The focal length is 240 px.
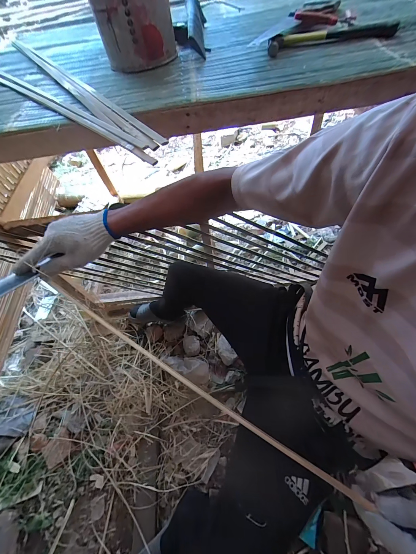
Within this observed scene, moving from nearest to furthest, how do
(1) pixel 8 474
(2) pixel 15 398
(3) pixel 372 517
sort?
1. (3) pixel 372 517
2. (1) pixel 8 474
3. (2) pixel 15 398

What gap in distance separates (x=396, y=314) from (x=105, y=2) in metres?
0.731

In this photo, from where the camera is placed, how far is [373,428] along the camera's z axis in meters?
0.366

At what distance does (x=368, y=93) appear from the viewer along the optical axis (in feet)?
1.508

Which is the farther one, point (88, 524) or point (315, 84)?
point (88, 524)

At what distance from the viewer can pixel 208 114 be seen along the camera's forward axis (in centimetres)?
45.9

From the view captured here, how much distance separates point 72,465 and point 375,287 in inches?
40.99

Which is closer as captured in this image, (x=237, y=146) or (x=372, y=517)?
(x=372, y=517)

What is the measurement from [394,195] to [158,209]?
1.059 feet

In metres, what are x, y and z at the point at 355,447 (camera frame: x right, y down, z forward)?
(0.252, 0.291, 0.407)

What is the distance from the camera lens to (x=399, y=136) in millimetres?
195

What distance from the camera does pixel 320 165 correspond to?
255mm

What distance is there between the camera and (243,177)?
1.133 feet

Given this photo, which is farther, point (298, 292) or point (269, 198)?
point (298, 292)

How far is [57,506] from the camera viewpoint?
0.748 m

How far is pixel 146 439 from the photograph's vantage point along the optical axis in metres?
0.804

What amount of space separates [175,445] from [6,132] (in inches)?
37.91

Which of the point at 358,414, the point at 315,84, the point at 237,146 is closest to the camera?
the point at 358,414

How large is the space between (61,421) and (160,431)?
379mm

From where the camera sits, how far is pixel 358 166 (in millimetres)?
224

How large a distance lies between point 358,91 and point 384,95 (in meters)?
0.057

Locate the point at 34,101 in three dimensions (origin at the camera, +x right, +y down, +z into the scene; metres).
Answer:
(-0.388, -0.393, 0.535)

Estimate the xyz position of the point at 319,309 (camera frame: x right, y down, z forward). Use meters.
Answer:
(0.166, 0.048, 0.353)
